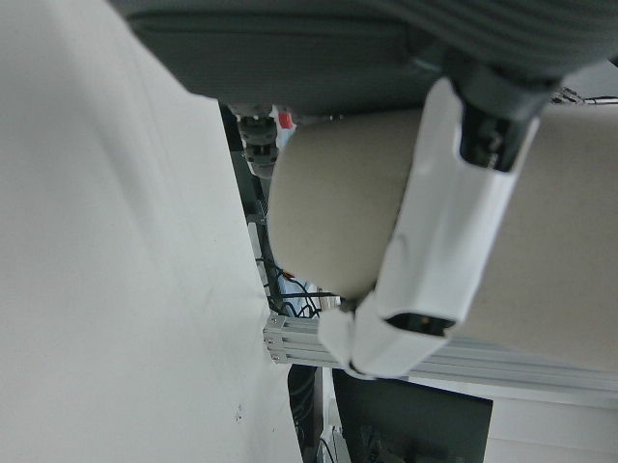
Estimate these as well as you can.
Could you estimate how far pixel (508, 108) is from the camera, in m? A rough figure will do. 0.07 m
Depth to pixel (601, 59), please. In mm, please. 62 mm
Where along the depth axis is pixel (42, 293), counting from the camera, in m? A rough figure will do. 0.26 m
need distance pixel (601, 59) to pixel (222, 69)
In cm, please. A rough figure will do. 6 cm
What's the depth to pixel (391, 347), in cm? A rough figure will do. 9 cm
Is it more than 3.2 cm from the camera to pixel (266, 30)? yes
